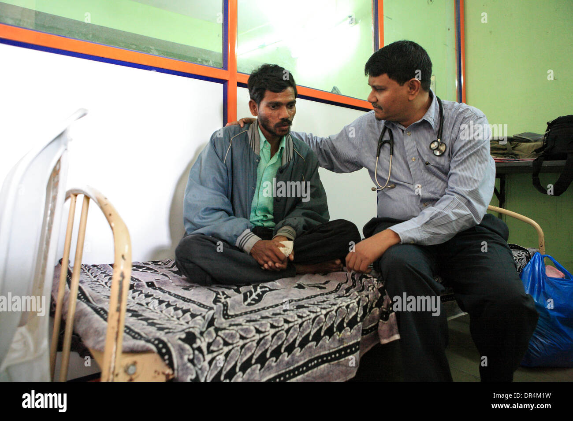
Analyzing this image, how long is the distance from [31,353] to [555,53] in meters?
3.40

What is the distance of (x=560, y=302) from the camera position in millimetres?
1562

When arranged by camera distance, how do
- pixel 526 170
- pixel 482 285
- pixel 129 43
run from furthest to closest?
pixel 526 170, pixel 129 43, pixel 482 285

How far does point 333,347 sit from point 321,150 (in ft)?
3.44

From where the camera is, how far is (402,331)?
1146mm

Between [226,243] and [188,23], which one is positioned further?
[188,23]

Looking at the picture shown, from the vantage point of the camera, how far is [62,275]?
1004mm

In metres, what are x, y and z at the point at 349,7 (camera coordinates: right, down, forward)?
(0.44, -1.43, 2.56)

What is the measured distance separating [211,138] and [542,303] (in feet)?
5.28

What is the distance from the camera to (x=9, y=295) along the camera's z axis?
30.1 inches

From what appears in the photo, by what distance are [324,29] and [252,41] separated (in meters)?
0.71

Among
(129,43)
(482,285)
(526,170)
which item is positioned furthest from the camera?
(526,170)

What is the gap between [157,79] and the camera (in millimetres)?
1645

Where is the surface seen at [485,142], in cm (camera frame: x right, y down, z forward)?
(77, -26, 141)

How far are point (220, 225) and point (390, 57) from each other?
0.96m

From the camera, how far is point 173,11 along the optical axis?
1.85 metres

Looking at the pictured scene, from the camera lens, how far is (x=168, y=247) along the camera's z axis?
171 centimetres

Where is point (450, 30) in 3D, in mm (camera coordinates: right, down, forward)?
(1399, -1542, 3117)

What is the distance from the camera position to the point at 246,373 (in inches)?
34.8

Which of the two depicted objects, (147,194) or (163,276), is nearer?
(163,276)

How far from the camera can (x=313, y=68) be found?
2301 mm

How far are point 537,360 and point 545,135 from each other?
139 cm
